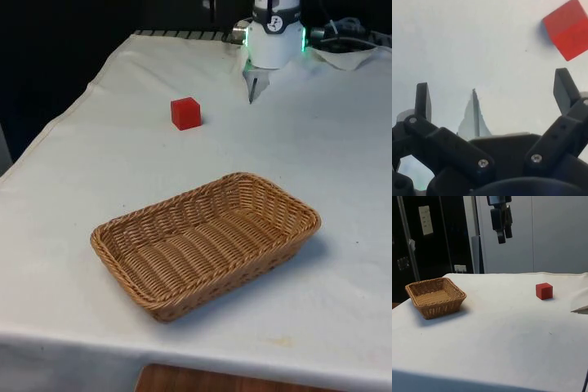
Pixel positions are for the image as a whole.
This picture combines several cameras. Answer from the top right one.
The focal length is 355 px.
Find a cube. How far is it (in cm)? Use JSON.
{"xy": [571, 29], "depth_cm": 44.4}
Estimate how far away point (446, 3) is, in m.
0.47
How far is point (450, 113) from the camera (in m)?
0.61
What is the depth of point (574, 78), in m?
0.57
